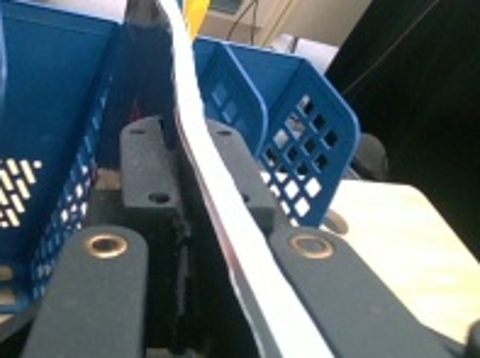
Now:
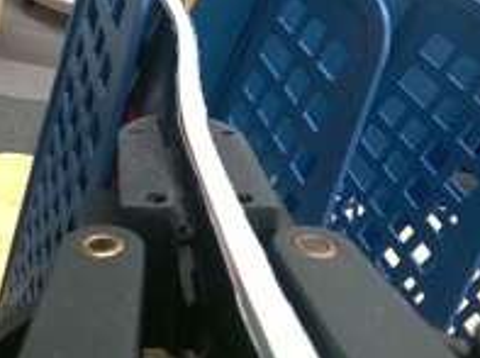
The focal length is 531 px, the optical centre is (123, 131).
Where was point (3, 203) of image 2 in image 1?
out of view
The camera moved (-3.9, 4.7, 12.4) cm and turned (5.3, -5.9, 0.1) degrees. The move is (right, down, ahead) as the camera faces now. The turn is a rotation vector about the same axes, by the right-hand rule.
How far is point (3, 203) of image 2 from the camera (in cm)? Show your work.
In image 1: out of view, so can't triangulate
Depth ≈ 42.8 cm
